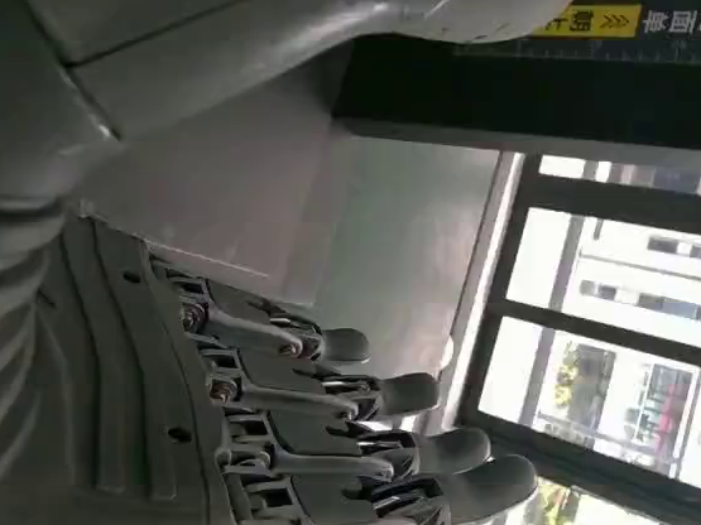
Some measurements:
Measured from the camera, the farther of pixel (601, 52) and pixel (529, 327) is pixel (529, 327).
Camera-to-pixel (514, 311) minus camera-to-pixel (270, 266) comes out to 6.7 ft.
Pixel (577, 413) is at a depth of 7.4 ft.
